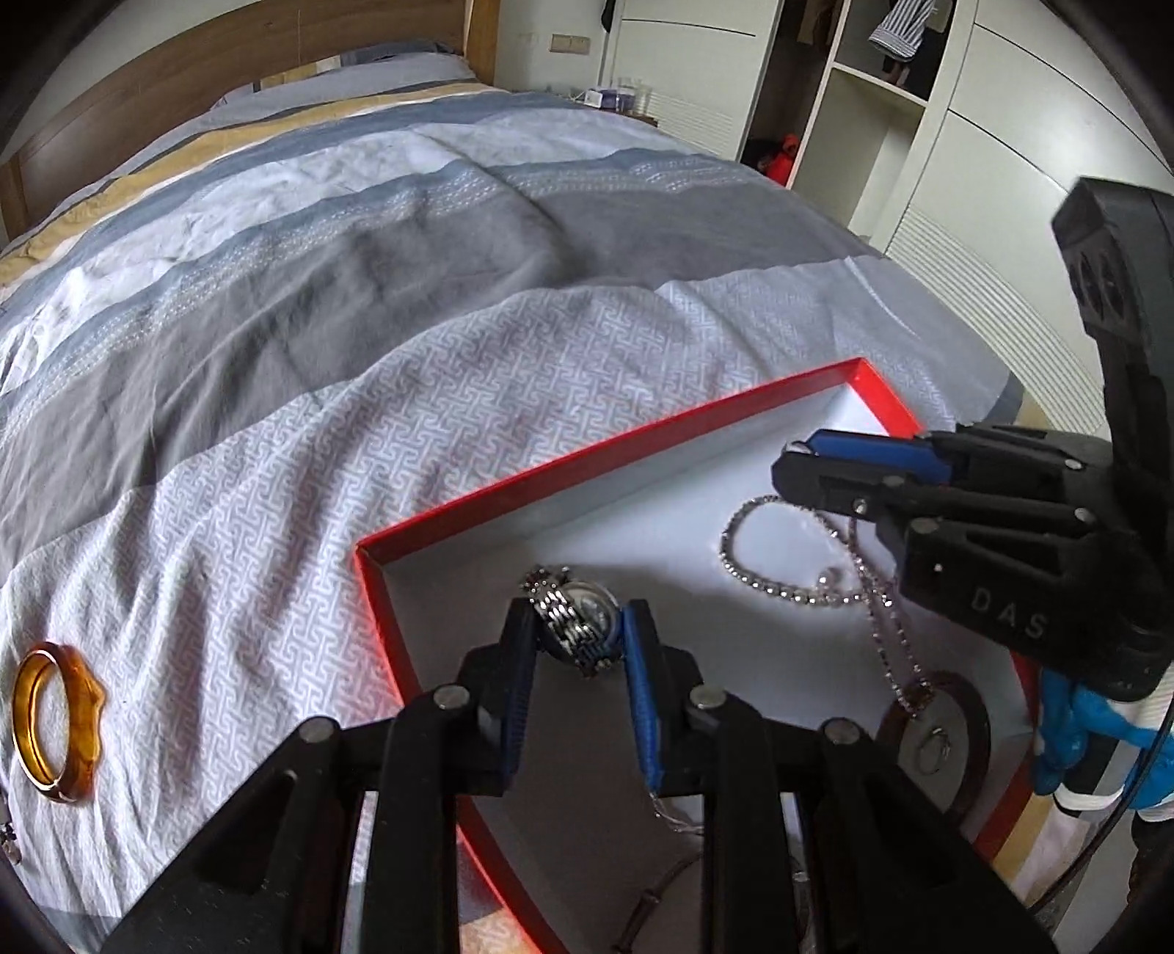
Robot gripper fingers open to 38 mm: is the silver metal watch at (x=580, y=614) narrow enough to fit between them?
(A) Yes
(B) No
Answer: A
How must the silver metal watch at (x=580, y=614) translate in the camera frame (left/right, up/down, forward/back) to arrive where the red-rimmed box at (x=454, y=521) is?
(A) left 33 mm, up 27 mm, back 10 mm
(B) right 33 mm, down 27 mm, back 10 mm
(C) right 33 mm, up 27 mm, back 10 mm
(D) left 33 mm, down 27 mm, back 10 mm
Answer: A
